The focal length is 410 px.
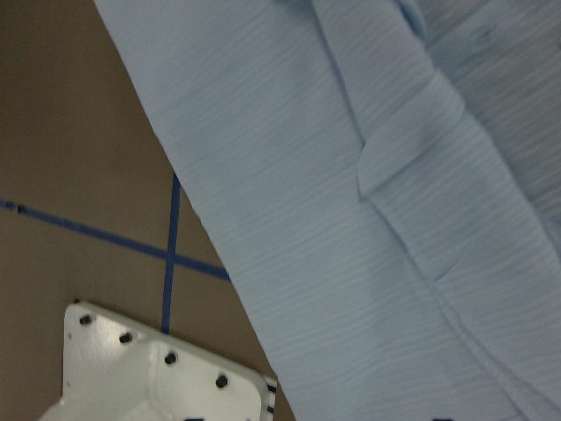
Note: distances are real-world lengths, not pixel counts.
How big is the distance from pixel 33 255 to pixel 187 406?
0.258 m

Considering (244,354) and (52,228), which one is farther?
(52,228)

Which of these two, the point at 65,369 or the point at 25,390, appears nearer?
the point at 65,369

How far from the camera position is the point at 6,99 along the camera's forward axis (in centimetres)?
47.5

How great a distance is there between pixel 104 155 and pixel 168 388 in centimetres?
24.2

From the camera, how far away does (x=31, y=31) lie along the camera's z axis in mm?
444

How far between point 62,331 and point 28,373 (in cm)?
10.0

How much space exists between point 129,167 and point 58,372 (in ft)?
0.900

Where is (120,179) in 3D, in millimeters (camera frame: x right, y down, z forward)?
(-162, -30, 406)

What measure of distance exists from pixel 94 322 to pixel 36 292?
109mm

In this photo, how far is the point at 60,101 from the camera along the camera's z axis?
433 millimetres

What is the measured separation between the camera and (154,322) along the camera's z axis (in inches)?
15.95

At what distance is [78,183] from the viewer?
43.3cm

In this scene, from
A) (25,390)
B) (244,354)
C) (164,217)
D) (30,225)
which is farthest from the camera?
(25,390)

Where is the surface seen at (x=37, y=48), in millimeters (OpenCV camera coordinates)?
(-268, -176, 442)

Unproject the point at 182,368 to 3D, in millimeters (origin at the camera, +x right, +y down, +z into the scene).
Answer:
(-95, 153, 388)

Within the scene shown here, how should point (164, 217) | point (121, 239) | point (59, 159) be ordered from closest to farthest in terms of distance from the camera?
point (164, 217) < point (121, 239) < point (59, 159)

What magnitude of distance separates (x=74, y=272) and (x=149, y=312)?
0.367 feet

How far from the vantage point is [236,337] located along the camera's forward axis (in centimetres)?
36.4

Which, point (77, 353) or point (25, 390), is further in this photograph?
point (25, 390)

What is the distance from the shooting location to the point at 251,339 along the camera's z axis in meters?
0.357

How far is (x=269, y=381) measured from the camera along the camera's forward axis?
354 millimetres

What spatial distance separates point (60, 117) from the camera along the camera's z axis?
0.436 meters
